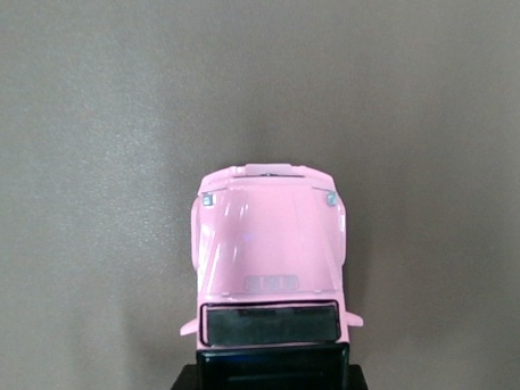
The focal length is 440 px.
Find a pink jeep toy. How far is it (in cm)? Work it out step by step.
Pixel: (269, 221)
Edges: (262, 164), (272, 345)
Size in pixels = √((272 − 262)² + (345 − 164)²) = 181 px
Actual size ≈ 5.9 cm
Distance from the camera = focal length × actual size / size in pixels = 440 × 5.9 / 181 = 14.3 cm
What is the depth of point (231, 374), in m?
0.126
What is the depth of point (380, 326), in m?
0.177
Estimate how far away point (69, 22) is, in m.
0.154
